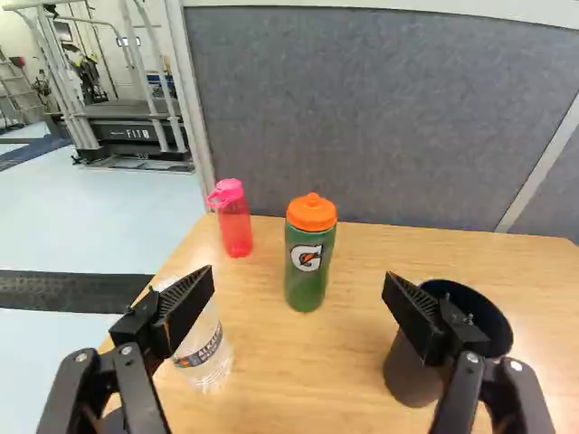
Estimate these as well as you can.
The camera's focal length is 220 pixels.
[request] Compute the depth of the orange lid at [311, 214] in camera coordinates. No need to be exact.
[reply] 28 cm
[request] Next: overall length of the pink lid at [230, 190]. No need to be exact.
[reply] 7 cm
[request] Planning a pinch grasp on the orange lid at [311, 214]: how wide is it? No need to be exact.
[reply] 7 cm
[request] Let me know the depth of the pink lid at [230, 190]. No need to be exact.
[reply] 40 cm
